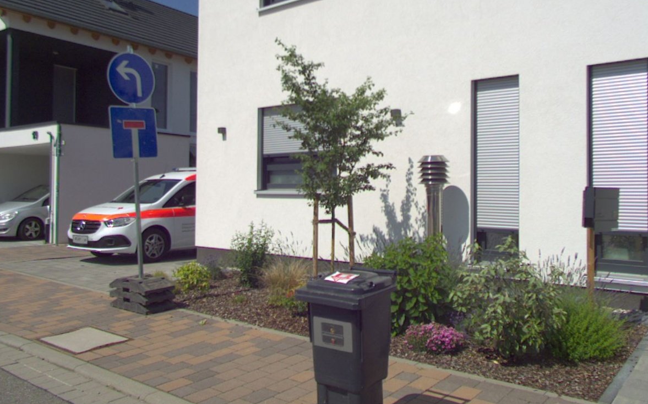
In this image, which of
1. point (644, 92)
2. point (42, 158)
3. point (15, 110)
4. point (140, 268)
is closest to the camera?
point (644, 92)

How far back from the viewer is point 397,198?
293 inches

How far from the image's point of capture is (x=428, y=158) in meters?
7.14

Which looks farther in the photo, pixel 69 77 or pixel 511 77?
pixel 69 77

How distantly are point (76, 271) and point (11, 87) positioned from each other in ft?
30.0

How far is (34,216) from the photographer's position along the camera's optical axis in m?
14.6

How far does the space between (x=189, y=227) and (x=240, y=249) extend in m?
3.58

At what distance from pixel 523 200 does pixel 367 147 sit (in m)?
1.88

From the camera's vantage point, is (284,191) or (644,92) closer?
(644,92)

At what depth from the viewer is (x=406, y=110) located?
24.0 ft

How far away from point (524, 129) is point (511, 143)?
26cm

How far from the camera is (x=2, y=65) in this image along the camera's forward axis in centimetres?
1830

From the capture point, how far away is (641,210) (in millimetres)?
5585

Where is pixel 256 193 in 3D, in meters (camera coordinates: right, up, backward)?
(-1.09, 0.14, -9.01)

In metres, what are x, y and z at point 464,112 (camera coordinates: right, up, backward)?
(1.76, 1.09, -6.80)

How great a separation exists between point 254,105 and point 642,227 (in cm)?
592

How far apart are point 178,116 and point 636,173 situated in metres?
17.1

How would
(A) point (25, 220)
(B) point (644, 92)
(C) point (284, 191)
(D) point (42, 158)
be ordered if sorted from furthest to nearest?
(D) point (42, 158)
(A) point (25, 220)
(C) point (284, 191)
(B) point (644, 92)

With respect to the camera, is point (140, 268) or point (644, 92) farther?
point (140, 268)

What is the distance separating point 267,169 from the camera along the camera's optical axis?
29.7 feet

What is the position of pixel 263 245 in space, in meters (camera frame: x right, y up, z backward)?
(-0.84, -0.59, -7.62)

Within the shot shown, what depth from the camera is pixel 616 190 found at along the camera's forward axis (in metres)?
5.84

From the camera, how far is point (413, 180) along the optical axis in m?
7.27
